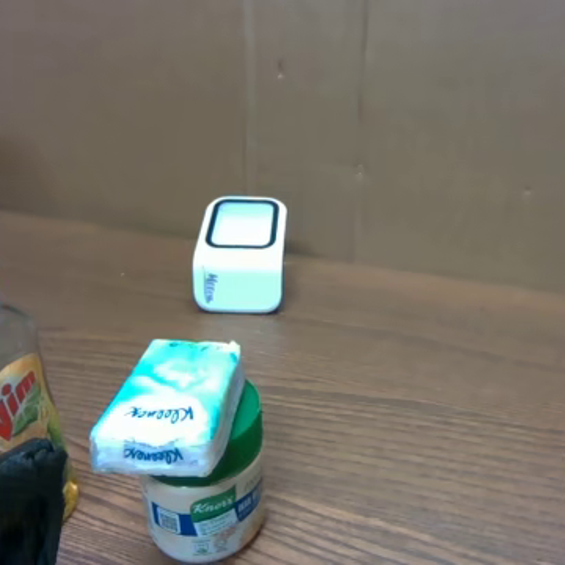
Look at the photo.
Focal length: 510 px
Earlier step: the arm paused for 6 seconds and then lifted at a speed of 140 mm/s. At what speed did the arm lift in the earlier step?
The arm lifted at 140 mm/s.

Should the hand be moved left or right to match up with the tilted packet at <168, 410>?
Left

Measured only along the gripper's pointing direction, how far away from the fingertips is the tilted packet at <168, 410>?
Around 4.1 inches

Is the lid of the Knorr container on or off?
On

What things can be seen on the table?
There is a tissue packet, a Knorr jar with a green lid, a Vim bottle and a white device with a dark-bordered square on its face.

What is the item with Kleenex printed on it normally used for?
It holds tissues for wiping the nose, face or hands.

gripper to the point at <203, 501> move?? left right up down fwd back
Left: 2.5 inches, then down: 5.1 inches, then forward: 4.3 inches

